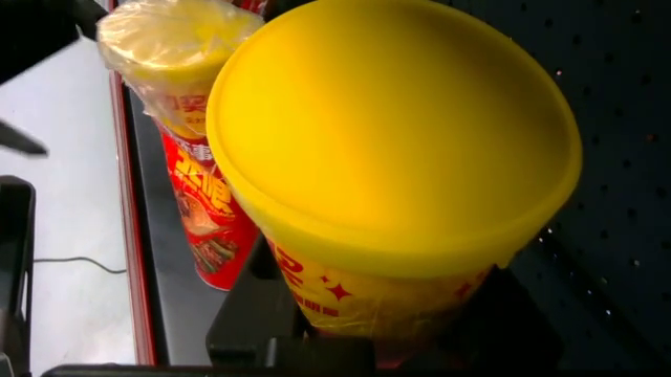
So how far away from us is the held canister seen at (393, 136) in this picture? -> About 5.7 cm
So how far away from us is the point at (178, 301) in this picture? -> About 28.6 cm
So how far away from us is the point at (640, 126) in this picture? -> About 21.5 cm
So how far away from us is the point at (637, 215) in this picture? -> About 22.8 cm
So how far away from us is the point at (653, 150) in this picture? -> About 21.2 cm
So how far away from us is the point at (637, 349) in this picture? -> About 24.9 cm
